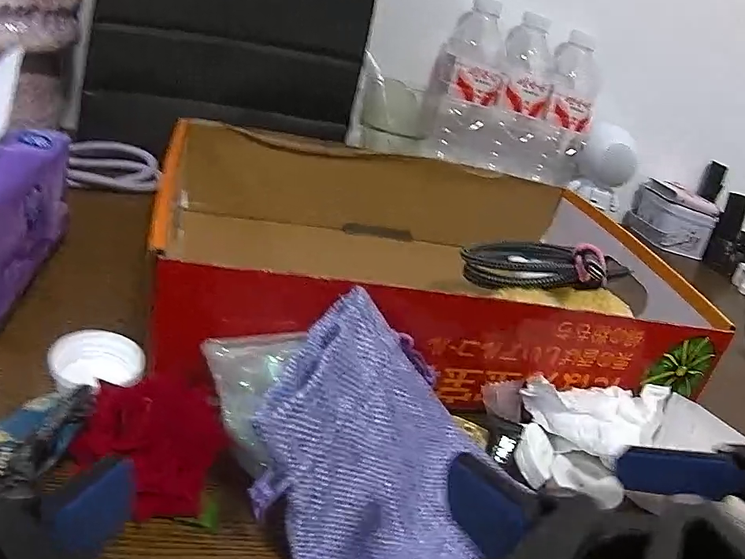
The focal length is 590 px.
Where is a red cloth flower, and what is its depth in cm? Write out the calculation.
Position in the image: (153, 436)
Opposite edges: (86, 418), (211, 466)
Size in pixels = √((211 − 86)² + (466 − 418)²) = 134 px
Actual size ≈ 4.6 cm
Depth = focal length × actual size ÷ size in pixels = 590 × 4.6 ÷ 134 = 20.3 cm
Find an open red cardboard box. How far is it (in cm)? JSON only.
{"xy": [242, 301], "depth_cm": 22.2}
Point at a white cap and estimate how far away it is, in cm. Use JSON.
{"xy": [94, 357], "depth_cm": 24.4}
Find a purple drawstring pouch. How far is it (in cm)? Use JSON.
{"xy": [366, 460], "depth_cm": 19.2}
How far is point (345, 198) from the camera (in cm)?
44.1
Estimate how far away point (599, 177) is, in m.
0.622
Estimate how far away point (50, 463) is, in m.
0.181
